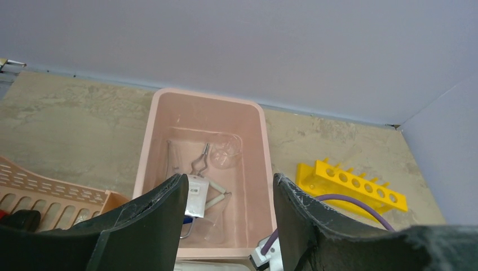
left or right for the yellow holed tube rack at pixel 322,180 right
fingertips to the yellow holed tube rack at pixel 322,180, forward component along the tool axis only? 20.4 cm
